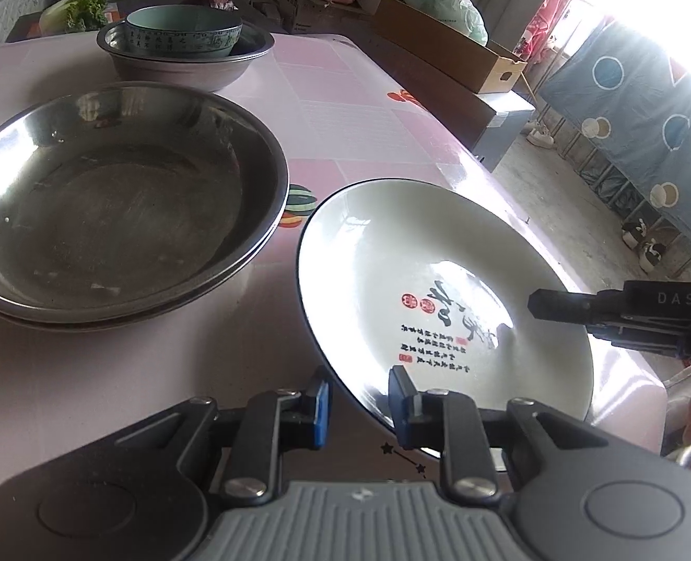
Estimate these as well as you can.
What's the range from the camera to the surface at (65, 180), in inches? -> Its depth is about 7.6 inches.
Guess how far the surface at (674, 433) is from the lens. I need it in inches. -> The camera is 34.1 inches from the surface at (674, 433).
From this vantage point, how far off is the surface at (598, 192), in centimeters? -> About 200.6 centimeters.
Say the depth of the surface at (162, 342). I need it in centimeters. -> That's 16.3 centimeters.
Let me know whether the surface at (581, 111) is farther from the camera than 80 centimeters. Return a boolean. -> true
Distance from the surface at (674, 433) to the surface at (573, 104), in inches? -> Close to 78.4 inches.
